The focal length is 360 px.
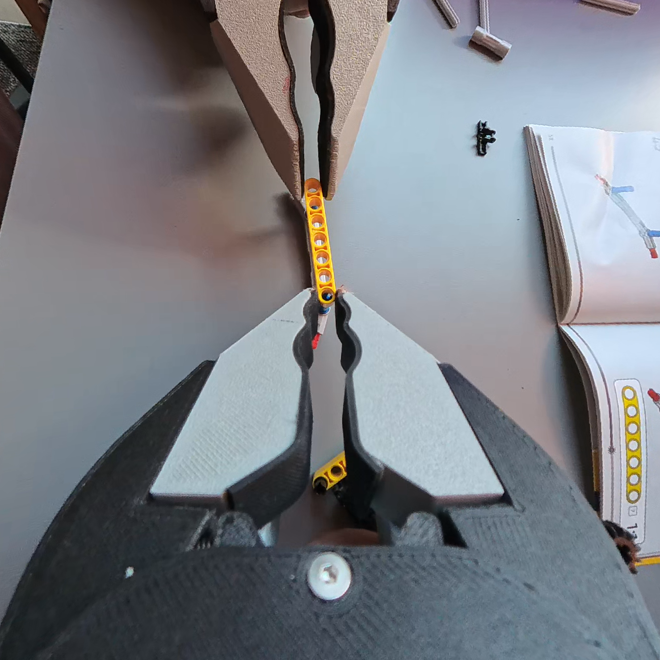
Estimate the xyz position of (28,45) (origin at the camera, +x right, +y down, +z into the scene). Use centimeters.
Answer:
(-79.9, -75.5, 94.5)

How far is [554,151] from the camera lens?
8.10 inches

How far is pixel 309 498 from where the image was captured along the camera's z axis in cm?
16.1

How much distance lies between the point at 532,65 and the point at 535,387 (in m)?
0.199

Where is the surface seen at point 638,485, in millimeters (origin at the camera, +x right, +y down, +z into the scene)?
(147, 74, 173)

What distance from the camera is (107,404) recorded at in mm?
157

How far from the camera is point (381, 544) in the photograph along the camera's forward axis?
15.7 cm

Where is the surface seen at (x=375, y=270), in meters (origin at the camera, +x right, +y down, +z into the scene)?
(0.023, -0.031, 0.186)

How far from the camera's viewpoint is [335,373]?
6.82 inches

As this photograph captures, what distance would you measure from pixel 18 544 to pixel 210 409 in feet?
0.440

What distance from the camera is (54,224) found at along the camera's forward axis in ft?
0.551

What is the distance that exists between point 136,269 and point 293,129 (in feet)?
0.319

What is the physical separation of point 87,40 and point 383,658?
274 mm

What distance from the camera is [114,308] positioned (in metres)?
0.165

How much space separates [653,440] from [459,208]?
0.148 m

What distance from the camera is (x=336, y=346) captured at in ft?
0.576

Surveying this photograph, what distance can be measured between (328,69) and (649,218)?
19.0cm

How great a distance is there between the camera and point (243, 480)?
6.6 centimetres
